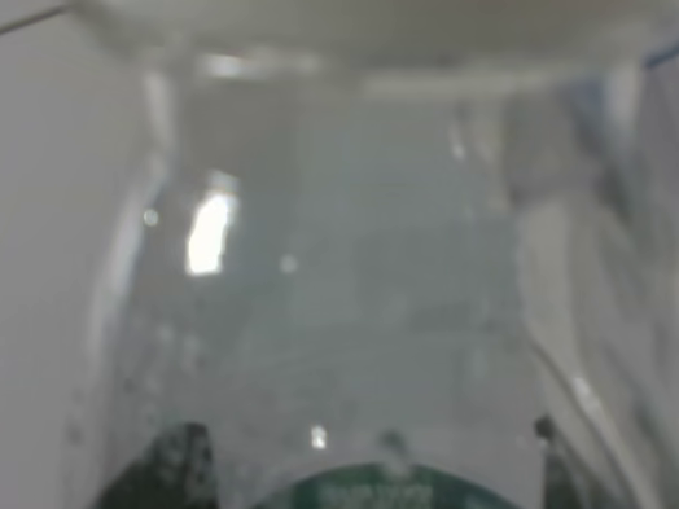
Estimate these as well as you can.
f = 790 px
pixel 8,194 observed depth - 309 mm
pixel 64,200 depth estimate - 311 mm
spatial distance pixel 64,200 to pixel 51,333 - 53 mm
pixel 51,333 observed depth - 297 mm
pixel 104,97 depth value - 324 mm
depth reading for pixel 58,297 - 301 mm
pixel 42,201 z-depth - 310 mm
